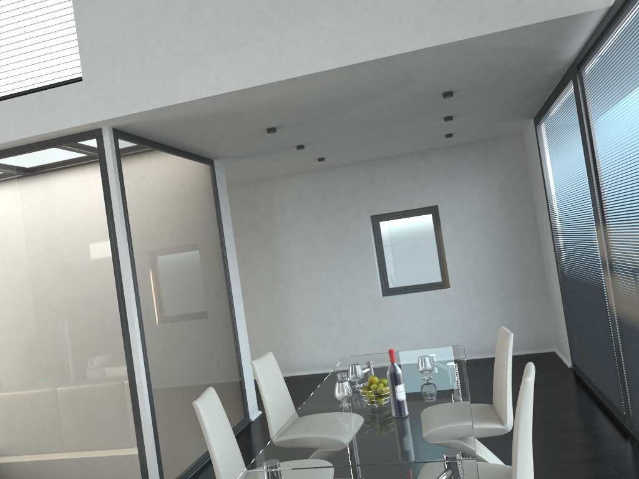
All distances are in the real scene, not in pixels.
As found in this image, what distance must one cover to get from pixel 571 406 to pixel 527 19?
3218 mm

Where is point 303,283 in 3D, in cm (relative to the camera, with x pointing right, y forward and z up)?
(-22, 750, -60)

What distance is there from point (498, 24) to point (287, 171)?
4196mm

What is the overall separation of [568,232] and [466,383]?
2656mm

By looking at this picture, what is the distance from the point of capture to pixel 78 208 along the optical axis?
4.02 meters

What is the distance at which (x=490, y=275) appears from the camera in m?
6.94

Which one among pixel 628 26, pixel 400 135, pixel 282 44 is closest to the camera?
pixel 628 26

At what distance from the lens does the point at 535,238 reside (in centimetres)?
681

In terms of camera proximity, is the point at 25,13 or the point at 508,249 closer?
the point at 25,13

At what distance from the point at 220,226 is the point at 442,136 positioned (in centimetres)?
269

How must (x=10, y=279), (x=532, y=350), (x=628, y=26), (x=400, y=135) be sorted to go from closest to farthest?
1. (x=628, y=26)
2. (x=10, y=279)
3. (x=400, y=135)
4. (x=532, y=350)

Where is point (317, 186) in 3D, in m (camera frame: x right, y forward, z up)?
(-0.03, 7.45, 0.71)

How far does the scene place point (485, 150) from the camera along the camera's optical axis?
6944 mm

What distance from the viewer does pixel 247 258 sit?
25.2 ft

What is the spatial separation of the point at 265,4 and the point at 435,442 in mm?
2758

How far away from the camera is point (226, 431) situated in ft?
9.27

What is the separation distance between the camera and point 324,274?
744 cm

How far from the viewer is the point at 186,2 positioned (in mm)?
3638

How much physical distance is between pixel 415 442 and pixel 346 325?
506 cm

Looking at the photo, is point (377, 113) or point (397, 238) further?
point (397, 238)

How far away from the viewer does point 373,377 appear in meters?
2.93

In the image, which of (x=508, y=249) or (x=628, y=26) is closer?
(x=628, y=26)

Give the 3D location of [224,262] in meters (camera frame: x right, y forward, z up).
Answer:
(-0.96, 5.61, -0.23)
